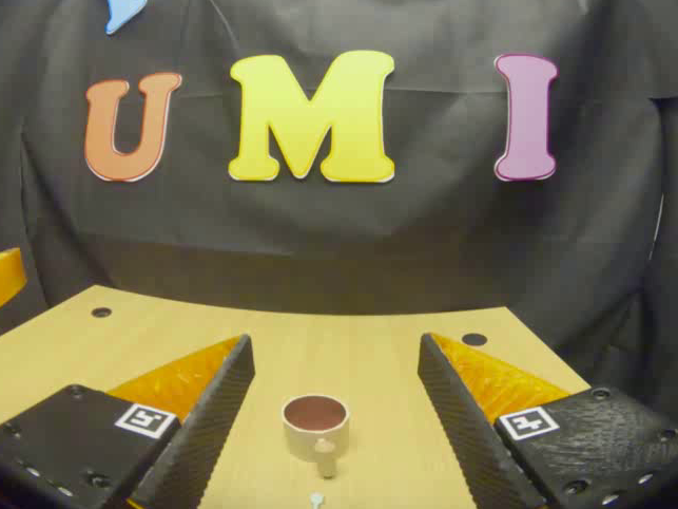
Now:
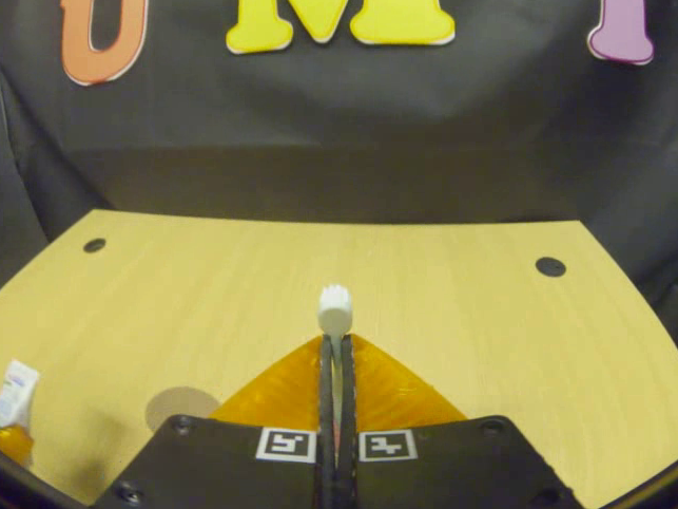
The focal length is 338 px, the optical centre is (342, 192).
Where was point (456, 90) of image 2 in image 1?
[394, 214]
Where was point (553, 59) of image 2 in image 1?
[466, 187]
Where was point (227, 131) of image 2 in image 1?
[223, 238]
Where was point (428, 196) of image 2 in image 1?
[375, 293]
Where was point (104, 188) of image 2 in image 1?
[108, 268]
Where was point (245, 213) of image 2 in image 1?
[231, 302]
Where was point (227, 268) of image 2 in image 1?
[220, 341]
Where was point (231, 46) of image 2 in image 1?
[232, 174]
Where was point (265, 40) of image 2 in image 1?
[258, 173]
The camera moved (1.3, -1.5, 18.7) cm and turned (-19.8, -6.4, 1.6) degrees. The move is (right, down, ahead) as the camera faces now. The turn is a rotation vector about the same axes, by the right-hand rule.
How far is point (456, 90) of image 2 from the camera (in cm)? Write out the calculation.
In image 1: (394, 214)
Lens distortion: too large to triangulate
Depth ≈ 45.6 cm
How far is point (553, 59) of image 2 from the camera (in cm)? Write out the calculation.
In image 1: (466, 187)
Lens distortion: too large to triangulate
Depth ≈ 40.3 cm
